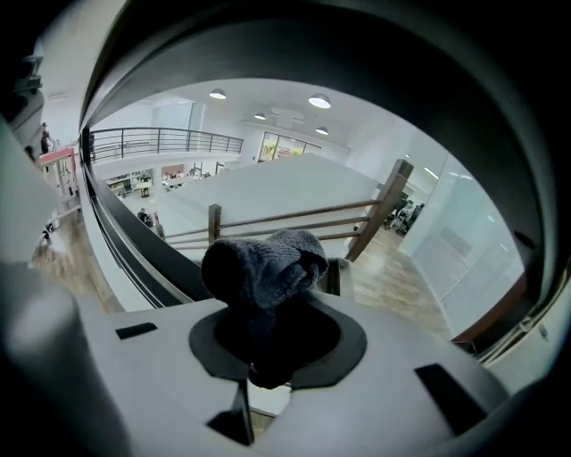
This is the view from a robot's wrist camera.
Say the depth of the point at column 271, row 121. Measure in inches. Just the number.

220.9

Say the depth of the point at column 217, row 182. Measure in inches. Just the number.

69.9

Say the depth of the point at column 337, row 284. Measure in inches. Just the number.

46.6

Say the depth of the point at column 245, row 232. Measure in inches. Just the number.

75.2

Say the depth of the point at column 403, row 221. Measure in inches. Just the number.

133.7

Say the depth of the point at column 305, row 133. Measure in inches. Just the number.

224.9

